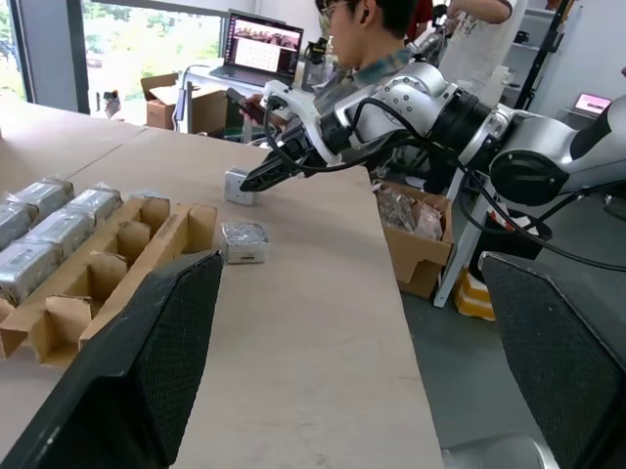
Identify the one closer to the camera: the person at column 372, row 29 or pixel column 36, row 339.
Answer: pixel column 36, row 339
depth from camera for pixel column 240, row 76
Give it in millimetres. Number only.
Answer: 1421
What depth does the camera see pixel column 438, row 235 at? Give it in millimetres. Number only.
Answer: 1637
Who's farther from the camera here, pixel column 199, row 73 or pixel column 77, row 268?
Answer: pixel column 199, row 73
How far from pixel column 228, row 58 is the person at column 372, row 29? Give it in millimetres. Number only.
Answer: 855
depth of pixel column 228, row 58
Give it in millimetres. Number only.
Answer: 1523
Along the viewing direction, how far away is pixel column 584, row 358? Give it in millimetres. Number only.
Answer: 64
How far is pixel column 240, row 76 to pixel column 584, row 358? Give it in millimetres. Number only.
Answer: 1523
